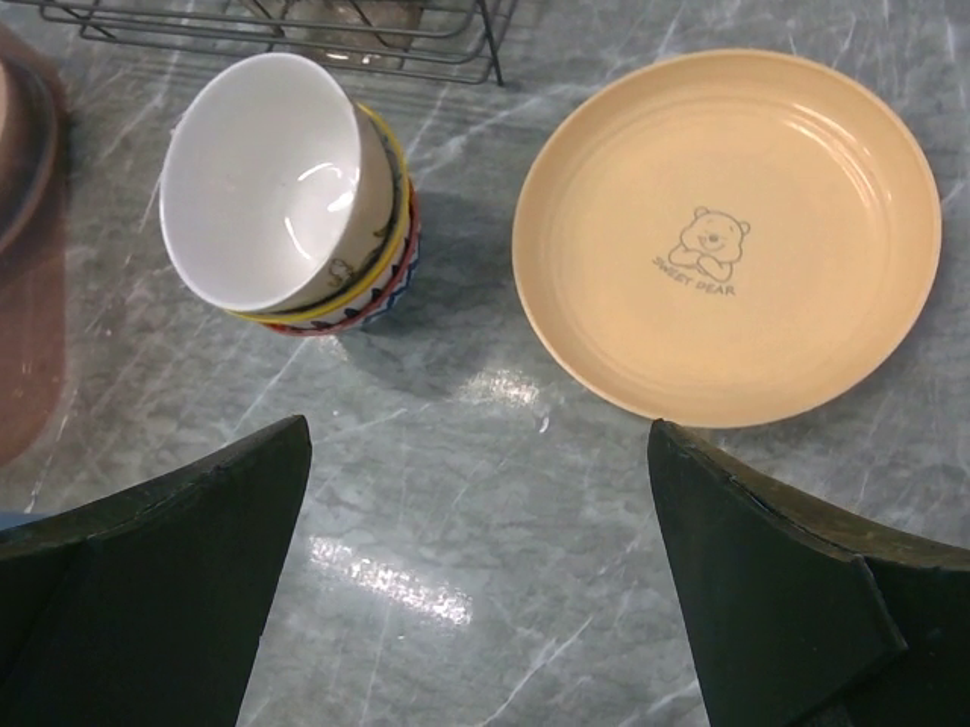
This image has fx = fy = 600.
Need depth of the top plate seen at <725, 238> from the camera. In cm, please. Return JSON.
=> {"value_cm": 31.3}
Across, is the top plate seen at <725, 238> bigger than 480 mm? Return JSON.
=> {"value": false}
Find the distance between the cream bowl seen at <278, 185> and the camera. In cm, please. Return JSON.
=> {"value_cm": 31.4}
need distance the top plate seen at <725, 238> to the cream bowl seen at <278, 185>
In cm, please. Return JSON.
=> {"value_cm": 23.8}
